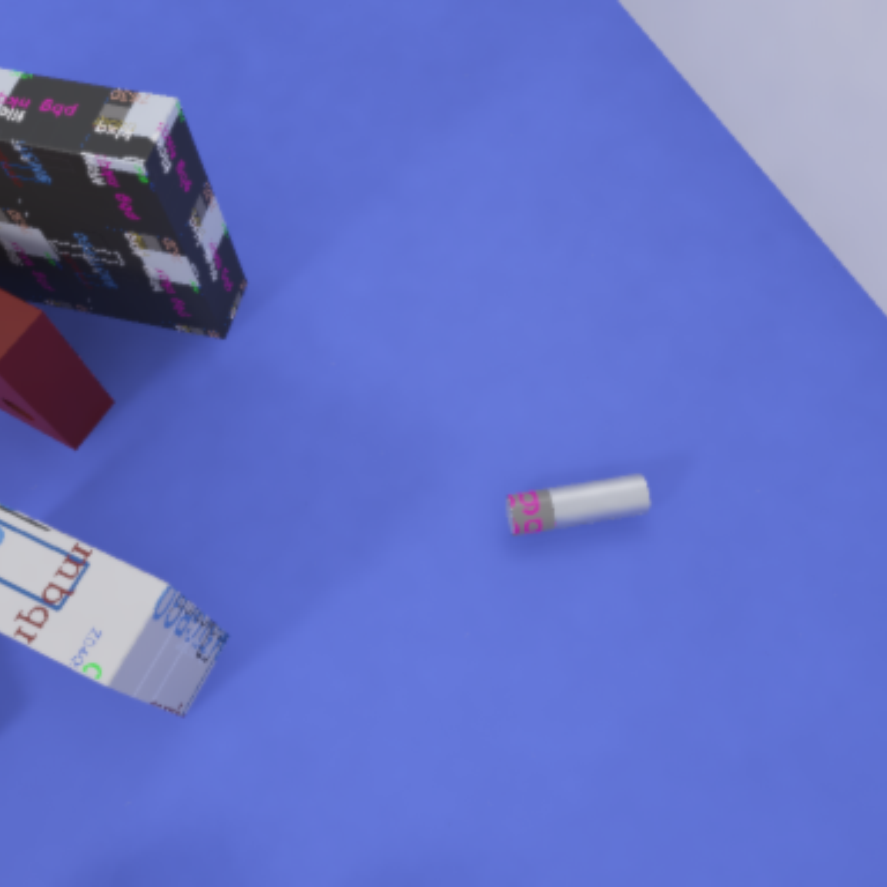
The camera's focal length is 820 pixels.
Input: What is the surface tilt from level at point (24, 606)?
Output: 0°.
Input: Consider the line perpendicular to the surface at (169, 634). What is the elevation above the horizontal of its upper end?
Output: 0°.
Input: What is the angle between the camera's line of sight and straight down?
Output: 25°.
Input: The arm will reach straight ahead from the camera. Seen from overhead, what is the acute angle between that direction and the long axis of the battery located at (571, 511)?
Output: 82°.
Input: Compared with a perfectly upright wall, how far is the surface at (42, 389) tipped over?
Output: 0°.
